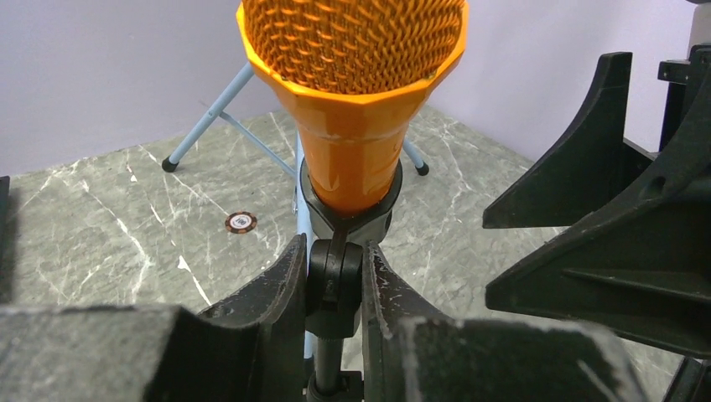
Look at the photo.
If you measured from the camera, how much farther would the spot at (x=450, y=214) be than the spot at (x=580, y=188)? Report lengths in cm.
Answer:
31.6
Seen from the camera, which is farther off, the spot at (x=485, y=100) or the spot at (x=580, y=185)?
Answer:
spot at (x=485, y=100)
Is it more than 23 centimeters from the camera to the spot at (x=504, y=280)? True or false?
Answer:
false
Which of the spot at (x=28, y=44) and the spot at (x=394, y=188) is at the greater distance from the camera?
Answer:
spot at (x=28, y=44)
How much distance lies between the spot at (x=485, y=100) and the spot at (x=580, y=188), point to point? Report lengths in cm.
Answer:
58.7
